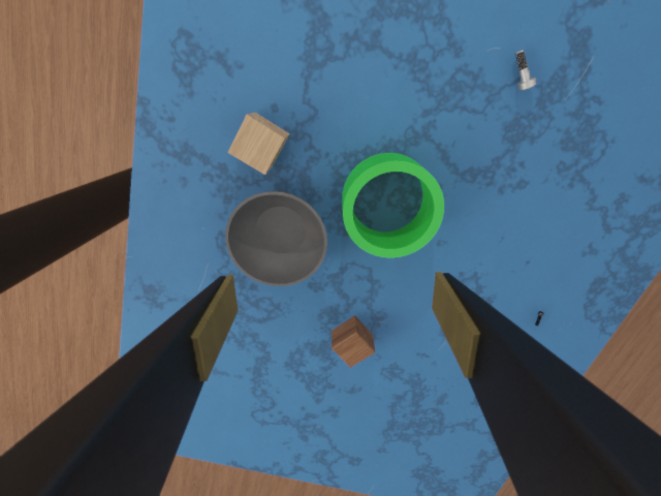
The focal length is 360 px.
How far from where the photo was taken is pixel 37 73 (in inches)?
36.32

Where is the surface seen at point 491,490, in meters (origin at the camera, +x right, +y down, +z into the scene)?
(0.251, 0.378, 0.561)

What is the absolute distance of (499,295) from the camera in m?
0.42

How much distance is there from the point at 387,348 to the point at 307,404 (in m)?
0.14

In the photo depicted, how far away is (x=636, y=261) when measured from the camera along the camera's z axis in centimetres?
40.5

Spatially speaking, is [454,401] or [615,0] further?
[454,401]

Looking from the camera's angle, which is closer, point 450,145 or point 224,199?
point 450,145

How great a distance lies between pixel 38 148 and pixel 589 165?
1259mm

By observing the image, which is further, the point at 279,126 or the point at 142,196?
the point at 142,196

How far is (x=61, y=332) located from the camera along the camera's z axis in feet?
4.07

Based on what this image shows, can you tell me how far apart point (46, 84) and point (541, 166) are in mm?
1158

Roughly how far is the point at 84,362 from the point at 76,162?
72.8 centimetres

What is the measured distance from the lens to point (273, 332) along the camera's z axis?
45.0 centimetres

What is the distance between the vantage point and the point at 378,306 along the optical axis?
1.421ft

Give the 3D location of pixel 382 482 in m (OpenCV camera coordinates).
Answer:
(0.081, 0.363, 0.558)

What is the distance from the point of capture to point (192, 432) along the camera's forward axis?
522 mm

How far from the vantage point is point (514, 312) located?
1.422 feet
